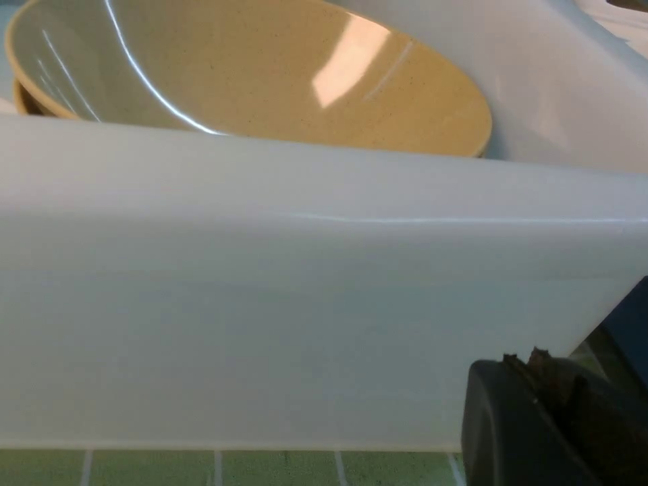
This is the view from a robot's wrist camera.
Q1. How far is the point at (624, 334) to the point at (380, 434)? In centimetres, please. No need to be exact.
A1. I get 14 cm.

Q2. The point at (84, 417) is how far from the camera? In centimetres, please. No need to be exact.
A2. Depth: 21 cm.

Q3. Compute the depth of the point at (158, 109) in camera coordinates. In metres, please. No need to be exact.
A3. Maybe 0.36 m.

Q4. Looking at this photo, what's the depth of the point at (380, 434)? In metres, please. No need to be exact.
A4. Approximately 0.24 m.

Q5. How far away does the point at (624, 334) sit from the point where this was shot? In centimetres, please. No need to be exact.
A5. Its depth is about 31 cm.

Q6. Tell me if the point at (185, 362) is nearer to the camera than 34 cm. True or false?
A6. True.

